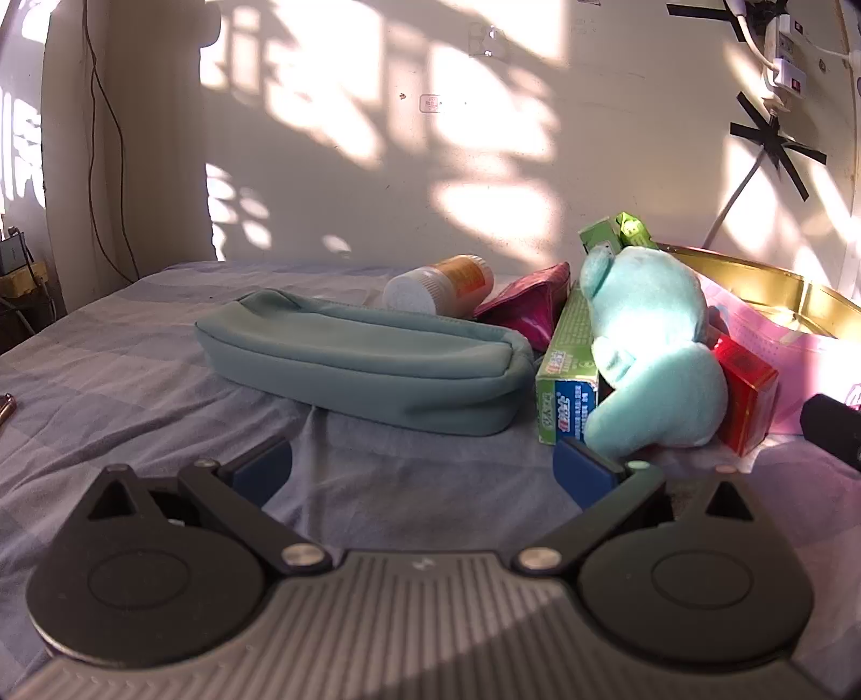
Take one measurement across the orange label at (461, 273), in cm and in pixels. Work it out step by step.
True size ≈ 3.4 cm
Edges: (448, 259), (476, 290)
Apparent size = √((476 - 448)² + (290 - 259)²) = 42 px
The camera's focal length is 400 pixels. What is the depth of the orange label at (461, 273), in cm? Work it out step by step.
Depth = focal length · true size / apparent size = 400 · 3.4 / 42 = 32.4 cm
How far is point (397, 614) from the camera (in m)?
0.047
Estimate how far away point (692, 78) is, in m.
0.347
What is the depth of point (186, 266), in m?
0.518
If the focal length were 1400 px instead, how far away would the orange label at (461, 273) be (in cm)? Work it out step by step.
Depth = focal length · true size / apparent size = 1400 · 3.4 / 42 = 113.3 cm
